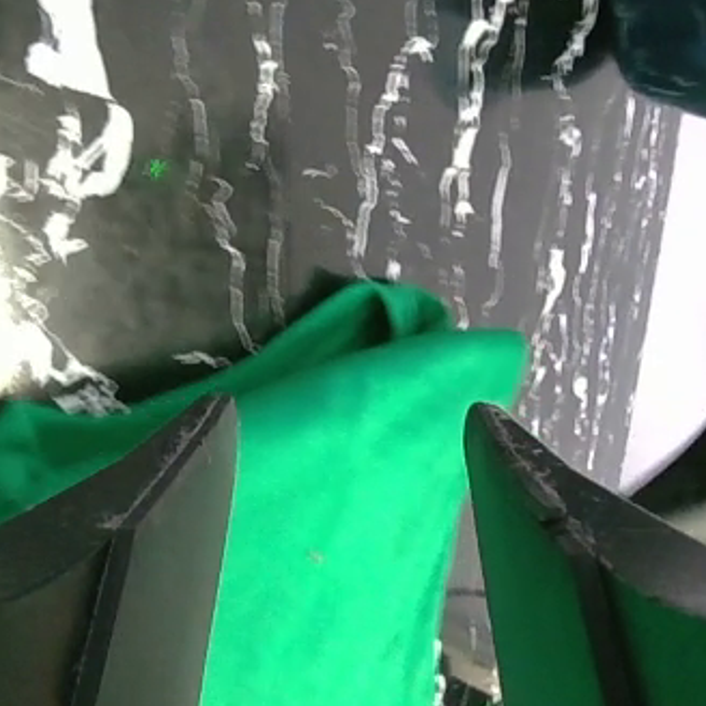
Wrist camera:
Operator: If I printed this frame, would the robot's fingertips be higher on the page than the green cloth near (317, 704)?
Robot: Yes.
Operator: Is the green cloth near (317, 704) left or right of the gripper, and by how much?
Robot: Looks like 1.2cm left.
